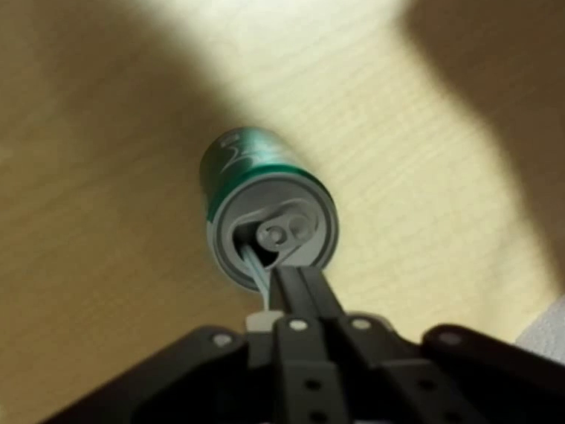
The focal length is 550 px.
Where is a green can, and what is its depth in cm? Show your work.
Position in the image: (270, 207)
Endpoints: (206, 225), (320, 182)
Span in the image = √((320 - 206)² + (225 - 182)²) = 122 px
Physical span ≈ 4.9 cm
Distance from the camera = focal length × physical span / span in the image = 550 × 4.9 / 122 = 22.1 cm
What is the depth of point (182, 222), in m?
0.333
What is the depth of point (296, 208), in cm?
22.3
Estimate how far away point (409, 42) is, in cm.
29.8
